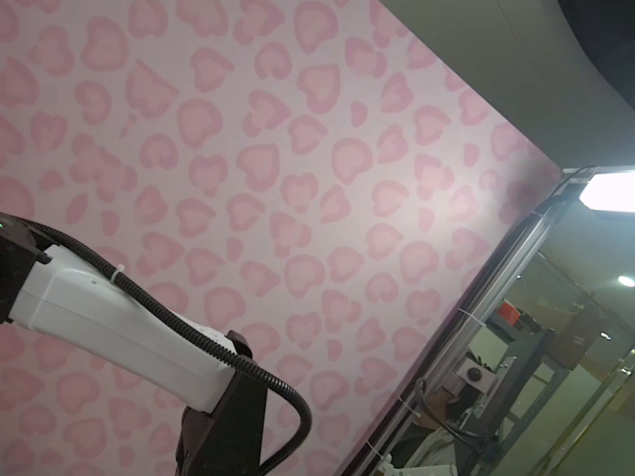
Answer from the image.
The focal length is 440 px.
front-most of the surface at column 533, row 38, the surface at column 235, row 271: The surface at column 235, row 271.
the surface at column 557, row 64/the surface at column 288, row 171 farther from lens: The surface at column 557, row 64.
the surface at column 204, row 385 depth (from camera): 34.3 cm.
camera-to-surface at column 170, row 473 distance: 71.4 cm.
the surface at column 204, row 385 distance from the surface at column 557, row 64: 263.4 cm.
